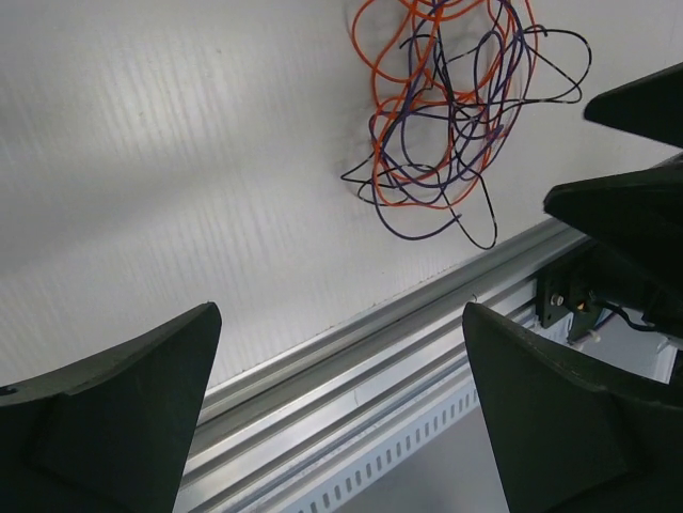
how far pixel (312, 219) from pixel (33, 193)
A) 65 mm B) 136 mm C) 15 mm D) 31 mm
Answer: B) 136 mm
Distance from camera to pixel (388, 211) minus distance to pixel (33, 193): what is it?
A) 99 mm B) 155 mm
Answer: A) 99 mm
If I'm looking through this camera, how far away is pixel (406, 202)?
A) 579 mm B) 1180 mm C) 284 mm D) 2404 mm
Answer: C) 284 mm
